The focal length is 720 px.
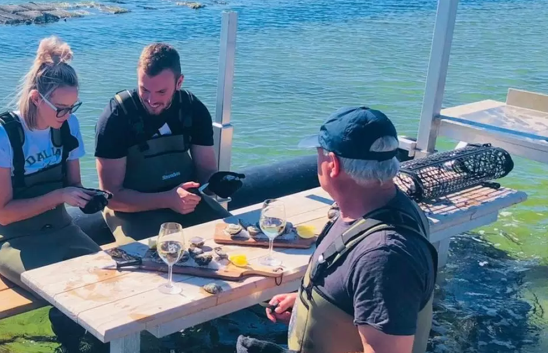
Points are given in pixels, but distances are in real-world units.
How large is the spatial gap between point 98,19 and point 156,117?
1493 cm

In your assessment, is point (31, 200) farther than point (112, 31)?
No

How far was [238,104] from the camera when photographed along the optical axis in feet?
39.3

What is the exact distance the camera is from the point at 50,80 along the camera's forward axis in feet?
13.0

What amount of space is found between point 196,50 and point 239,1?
23.7 feet

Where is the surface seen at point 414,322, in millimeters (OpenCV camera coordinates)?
(451, 468, 2310)

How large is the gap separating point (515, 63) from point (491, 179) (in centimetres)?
1077

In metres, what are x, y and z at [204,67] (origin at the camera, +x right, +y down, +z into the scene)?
(-1.39, -2.18, 14.27)

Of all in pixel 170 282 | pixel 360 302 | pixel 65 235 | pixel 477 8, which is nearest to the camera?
pixel 360 302

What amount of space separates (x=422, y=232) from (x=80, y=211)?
3.07m

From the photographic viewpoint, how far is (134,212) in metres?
4.73

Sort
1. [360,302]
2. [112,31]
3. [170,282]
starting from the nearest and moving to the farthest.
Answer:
[360,302]
[170,282]
[112,31]

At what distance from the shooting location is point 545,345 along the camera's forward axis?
523cm

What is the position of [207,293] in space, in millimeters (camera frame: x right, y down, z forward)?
(-314, 551, 3357)

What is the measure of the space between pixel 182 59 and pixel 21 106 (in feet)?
36.0

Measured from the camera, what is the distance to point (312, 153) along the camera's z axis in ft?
25.3

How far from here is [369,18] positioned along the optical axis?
20702 mm

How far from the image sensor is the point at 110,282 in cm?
341

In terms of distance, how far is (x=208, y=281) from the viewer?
3510 millimetres

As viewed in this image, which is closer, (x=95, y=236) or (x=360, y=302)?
(x=360, y=302)

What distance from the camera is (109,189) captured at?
461cm

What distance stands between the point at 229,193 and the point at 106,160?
833mm

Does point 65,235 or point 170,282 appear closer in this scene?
point 170,282
